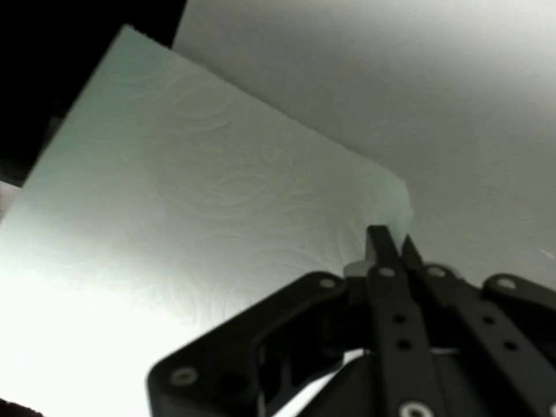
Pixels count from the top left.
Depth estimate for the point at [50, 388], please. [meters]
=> 0.196 meters
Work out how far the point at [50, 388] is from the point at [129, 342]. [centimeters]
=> 4.1 centimeters
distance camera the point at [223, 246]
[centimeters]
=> 18.5 centimeters
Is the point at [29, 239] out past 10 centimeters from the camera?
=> yes
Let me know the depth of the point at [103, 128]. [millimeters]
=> 177 millimeters
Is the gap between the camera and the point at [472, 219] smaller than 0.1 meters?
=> no
